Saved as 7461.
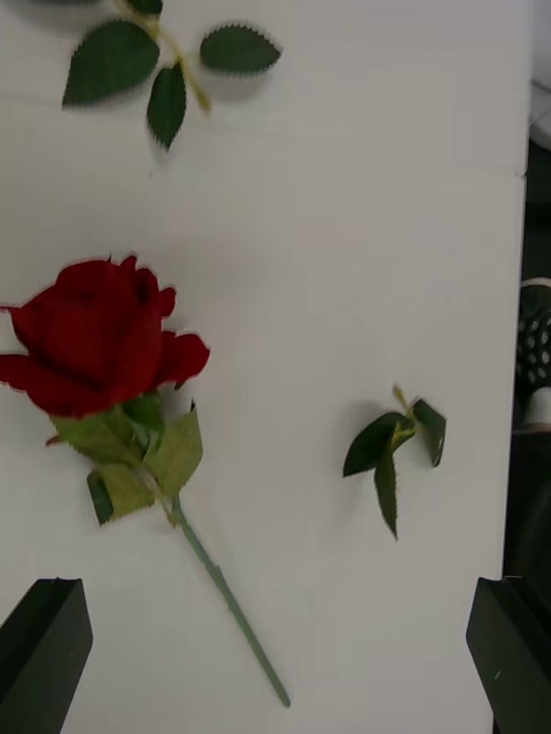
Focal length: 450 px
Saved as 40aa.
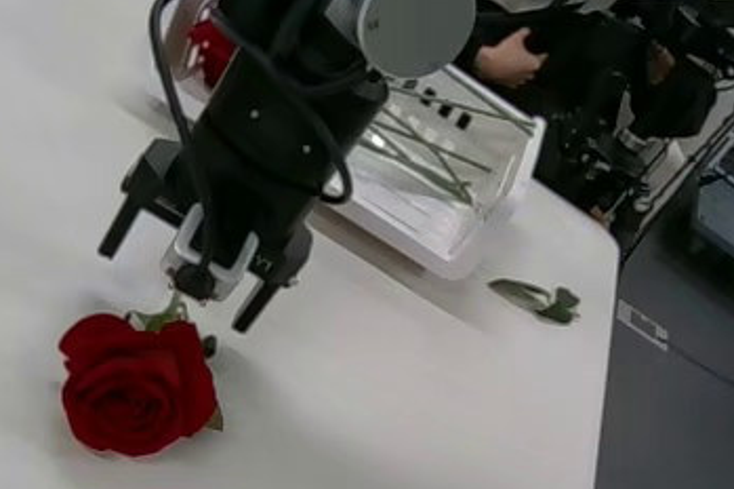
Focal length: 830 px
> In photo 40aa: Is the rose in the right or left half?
left
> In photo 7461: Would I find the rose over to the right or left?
left
